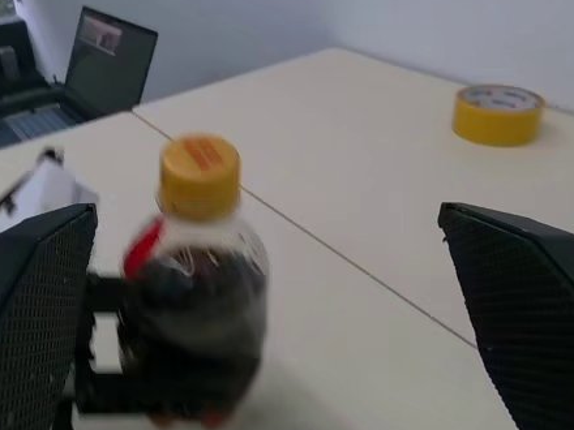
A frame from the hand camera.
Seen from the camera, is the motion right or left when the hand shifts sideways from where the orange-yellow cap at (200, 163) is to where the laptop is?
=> Left
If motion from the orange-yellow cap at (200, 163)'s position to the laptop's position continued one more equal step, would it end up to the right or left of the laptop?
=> Left
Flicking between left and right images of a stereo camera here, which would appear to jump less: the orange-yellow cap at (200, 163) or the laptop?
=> The laptop
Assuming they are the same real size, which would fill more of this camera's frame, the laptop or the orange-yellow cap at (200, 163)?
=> The orange-yellow cap
